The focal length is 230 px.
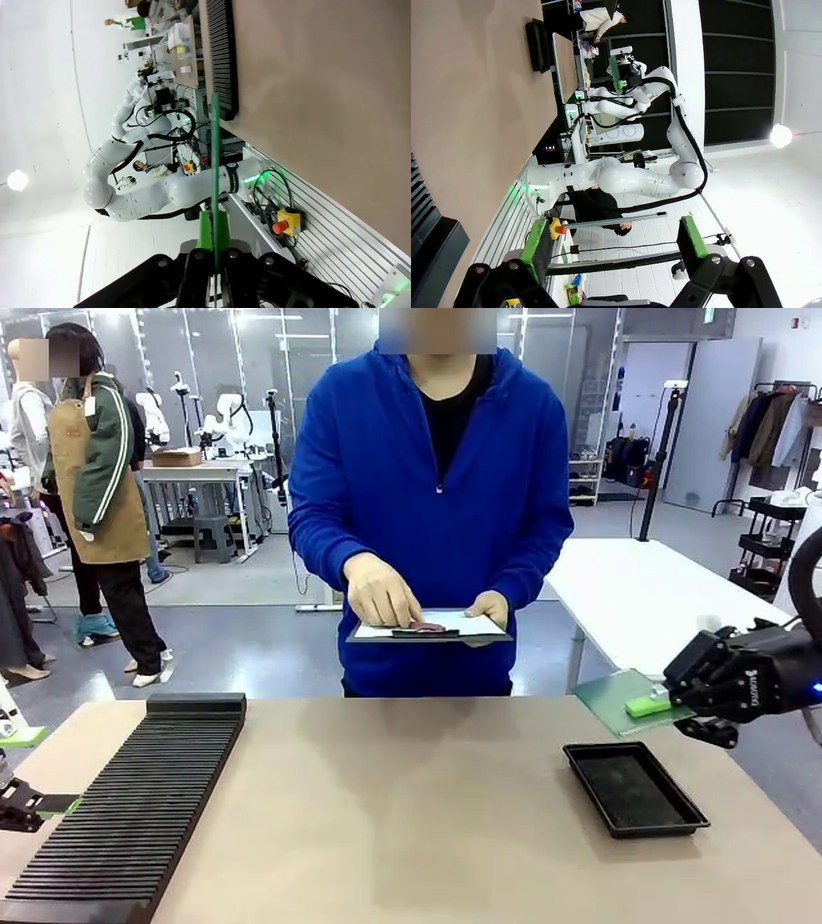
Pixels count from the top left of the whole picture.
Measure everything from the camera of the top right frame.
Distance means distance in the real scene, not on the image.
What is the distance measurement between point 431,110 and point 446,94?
0.135 feet

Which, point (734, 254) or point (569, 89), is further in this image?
point (734, 254)

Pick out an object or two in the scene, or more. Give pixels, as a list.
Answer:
- PCB [614, 66]

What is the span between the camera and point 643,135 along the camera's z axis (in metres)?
5.003

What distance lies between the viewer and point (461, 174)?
284 millimetres

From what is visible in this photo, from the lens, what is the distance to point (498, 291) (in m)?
0.092

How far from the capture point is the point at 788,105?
4.446 m

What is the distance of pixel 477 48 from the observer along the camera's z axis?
338 millimetres

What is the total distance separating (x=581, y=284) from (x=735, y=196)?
134.71 inches

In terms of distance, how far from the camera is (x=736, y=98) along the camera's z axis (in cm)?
481.6

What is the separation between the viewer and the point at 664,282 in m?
2.401

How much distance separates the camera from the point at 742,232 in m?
2.901

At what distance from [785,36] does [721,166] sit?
3.592 metres

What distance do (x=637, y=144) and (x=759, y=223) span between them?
3161 millimetres

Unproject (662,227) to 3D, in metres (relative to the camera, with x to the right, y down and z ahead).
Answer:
(0.706, 1.068, 3.393)

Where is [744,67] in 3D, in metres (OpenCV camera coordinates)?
(2.966, -2.075, 4.523)

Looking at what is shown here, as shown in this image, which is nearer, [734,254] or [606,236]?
[734,254]

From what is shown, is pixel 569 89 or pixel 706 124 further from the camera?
pixel 706 124
